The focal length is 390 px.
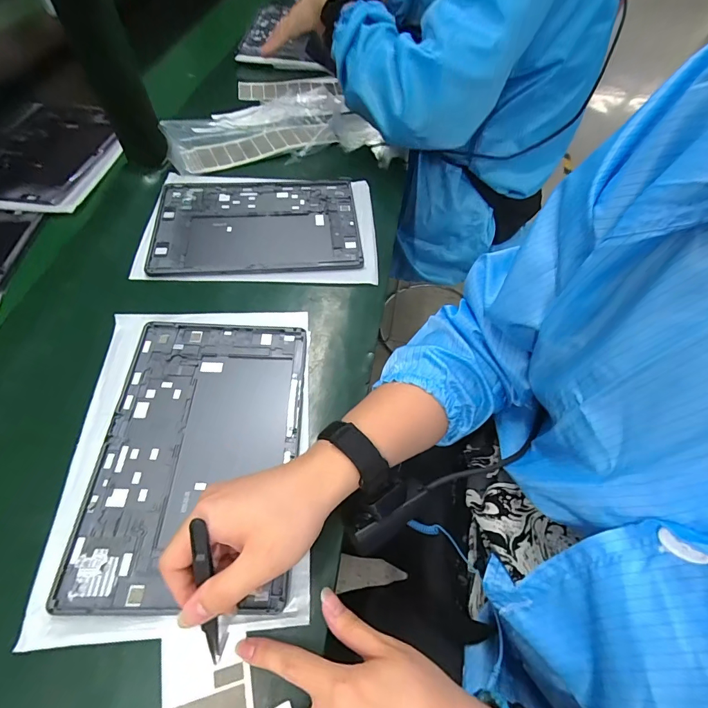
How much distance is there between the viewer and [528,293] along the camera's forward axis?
29.2 centimetres

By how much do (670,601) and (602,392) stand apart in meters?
0.10

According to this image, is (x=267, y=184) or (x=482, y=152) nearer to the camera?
(x=267, y=184)

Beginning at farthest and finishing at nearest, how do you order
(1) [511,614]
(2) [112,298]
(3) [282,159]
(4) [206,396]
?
(3) [282,159], (2) [112,298], (4) [206,396], (1) [511,614]

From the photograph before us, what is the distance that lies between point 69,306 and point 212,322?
0.17 meters

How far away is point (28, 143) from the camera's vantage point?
62.0 cm

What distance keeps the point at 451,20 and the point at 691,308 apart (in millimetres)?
504

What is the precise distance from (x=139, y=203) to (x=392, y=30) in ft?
1.39

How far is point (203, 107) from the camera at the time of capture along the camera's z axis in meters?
0.65

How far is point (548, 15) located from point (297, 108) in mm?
372

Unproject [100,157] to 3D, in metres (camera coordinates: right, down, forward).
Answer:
(-0.372, -0.288, 0.577)

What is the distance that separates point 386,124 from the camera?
1.823ft

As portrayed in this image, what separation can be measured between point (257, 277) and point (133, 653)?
1.177 feet

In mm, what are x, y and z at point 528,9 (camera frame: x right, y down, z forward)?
(208, -411, 470)

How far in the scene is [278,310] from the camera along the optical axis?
0.44 m

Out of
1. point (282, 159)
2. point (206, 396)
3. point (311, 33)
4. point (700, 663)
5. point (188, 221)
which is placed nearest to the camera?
point (700, 663)

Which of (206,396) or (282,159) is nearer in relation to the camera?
(206,396)

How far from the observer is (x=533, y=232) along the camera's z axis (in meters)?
0.30

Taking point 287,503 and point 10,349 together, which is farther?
point 10,349

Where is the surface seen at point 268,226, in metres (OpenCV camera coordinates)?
(-0.111, -0.166, 0.514)

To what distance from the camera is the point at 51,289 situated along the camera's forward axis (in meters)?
0.45

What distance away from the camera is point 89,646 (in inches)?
10.56

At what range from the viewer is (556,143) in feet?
2.26
